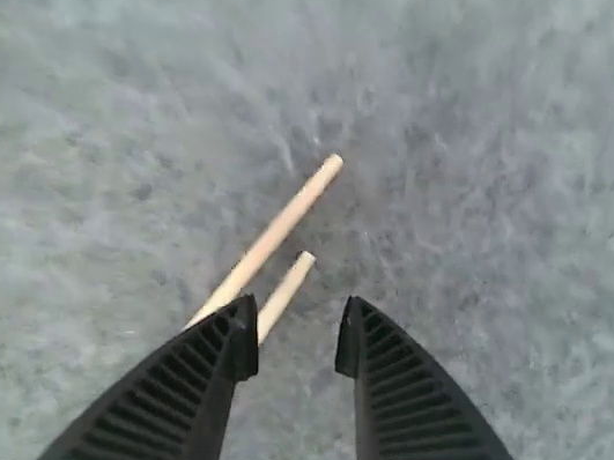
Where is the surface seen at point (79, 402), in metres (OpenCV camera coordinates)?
(-0.070, 0.053, 0.160)

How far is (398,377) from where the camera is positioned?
0.336 feet

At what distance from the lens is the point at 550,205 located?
159 mm

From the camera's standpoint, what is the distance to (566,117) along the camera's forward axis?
0.521ft

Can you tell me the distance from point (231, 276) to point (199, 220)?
20 millimetres

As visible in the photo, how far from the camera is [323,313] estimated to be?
0.526 feet

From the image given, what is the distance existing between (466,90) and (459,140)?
0.015 m

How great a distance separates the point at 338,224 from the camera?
0.159m

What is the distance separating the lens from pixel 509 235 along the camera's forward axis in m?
0.159

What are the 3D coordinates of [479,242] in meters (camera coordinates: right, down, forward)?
(0.051, 0.004, 0.159)

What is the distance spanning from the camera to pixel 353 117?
15.8 cm

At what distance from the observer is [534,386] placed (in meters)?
0.160

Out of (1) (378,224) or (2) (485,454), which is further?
(1) (378,224)

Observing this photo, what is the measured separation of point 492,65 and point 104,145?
0.118 meters

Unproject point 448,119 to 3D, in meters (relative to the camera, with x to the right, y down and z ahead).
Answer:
(0.042, -0.033, 0.158)

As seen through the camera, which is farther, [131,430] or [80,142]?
[80,142]

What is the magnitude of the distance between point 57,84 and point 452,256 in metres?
0.130

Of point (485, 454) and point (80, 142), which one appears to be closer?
point (485, 454)

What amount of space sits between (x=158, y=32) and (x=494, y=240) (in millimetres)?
118

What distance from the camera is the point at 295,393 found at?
6.36 inches

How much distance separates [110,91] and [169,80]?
18 mm
